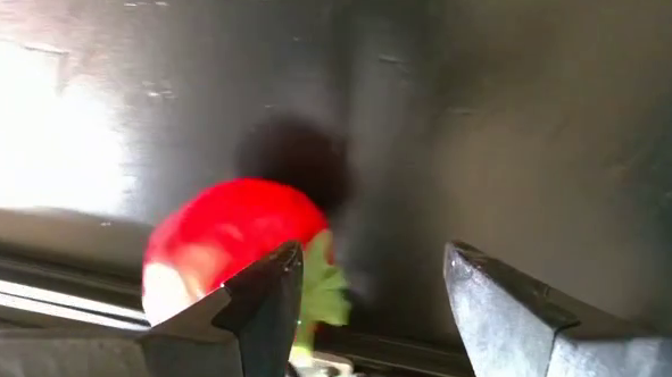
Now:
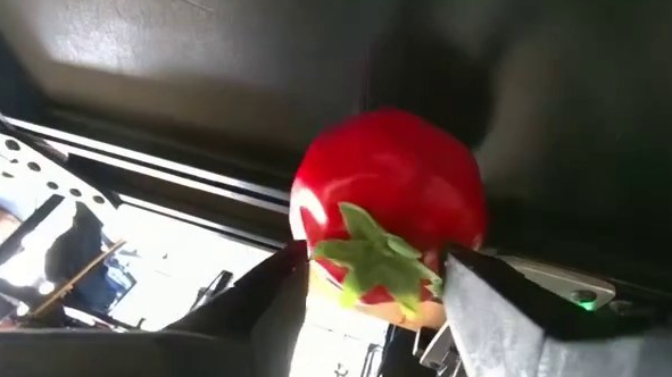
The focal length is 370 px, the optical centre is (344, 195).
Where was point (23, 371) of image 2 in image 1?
on the gripper
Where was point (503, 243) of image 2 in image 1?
hidden
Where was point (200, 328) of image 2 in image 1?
on the gripper
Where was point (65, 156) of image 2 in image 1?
out of view
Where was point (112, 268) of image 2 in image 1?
out of view
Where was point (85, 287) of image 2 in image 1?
out of view
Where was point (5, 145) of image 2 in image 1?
out of view
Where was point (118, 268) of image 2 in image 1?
out of view
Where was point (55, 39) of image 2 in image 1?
out of view
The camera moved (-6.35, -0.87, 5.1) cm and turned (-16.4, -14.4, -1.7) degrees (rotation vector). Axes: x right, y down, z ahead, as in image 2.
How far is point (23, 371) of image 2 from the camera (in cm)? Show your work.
In image 1: it moves with the camera, so can't triangulate
Estimated depth ≈ 3.4 cm
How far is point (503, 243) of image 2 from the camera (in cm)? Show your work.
In image 1: hidden, so can't triangulate
Estimated depth ≈ 15.6 cm
